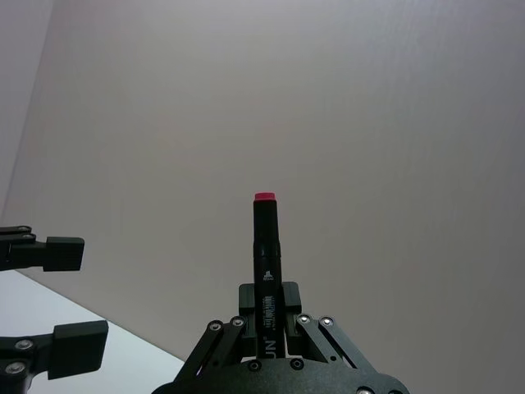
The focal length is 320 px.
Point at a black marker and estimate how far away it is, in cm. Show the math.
Position in the image: (267, 246)
Opposite edges: (254, 275), (281, 275)
Size in pixels = 281 - 254 = 27 px
Actual size ~ 1.2 cm
Distance = focal length * actual size / size in pixels = 320 * 1.2 / 27 = 14.2 cm
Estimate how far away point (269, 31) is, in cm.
47.2
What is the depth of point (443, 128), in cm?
36.6
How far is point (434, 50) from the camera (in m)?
0.38
